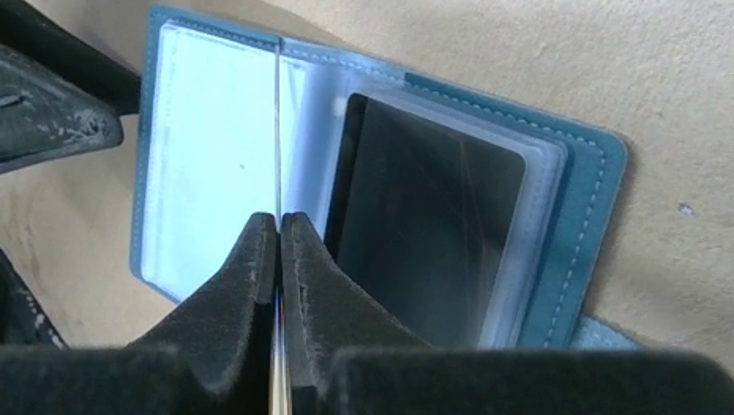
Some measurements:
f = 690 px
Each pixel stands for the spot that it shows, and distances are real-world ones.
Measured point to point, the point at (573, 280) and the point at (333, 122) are 7.4 centimetres apart.
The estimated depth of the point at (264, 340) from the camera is 8.1 centimetres.
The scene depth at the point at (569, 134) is 15.3 centimetres.
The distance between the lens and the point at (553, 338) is 16.2 centimetres.
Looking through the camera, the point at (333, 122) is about 18.9 centimetres away.
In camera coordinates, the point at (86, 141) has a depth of 22.1 centimetres.
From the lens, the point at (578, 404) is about 3.5 centimetres away.
